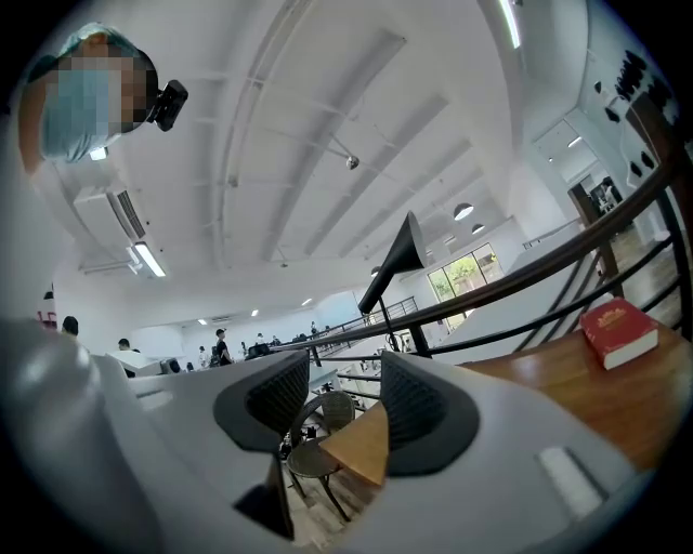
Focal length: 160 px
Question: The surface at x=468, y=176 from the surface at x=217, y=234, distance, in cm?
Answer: The distance is about 742.5 cm.

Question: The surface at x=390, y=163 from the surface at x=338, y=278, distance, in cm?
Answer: The distance is about 429.6 cm.

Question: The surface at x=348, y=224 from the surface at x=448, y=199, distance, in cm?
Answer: The distance is about 364.4 cm.

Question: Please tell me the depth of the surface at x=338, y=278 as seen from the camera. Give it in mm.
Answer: The surface at x=338, y=278 sits about 6366 mm away.

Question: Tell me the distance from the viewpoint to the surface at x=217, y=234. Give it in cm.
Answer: Maybe 330.5 cm.

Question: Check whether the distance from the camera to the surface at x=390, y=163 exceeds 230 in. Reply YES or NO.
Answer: NO

